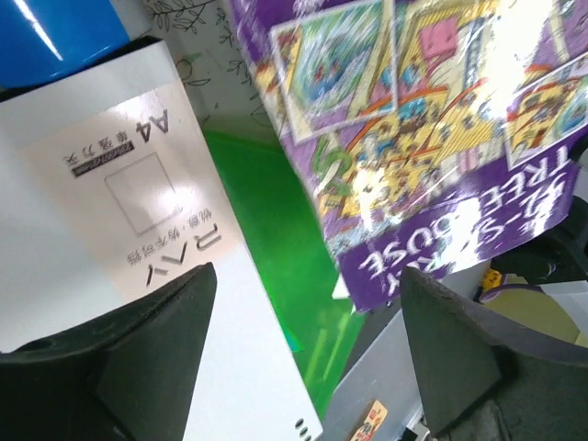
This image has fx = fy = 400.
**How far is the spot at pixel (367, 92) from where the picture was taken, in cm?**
13.7 centimeters

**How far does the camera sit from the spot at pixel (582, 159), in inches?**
6.8 inches

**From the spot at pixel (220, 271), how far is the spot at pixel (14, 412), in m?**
0.142 meters

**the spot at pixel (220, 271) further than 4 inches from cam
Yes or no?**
Yes

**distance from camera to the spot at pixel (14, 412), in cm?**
5.5 centimeters

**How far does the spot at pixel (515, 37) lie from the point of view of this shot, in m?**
0.133 meters

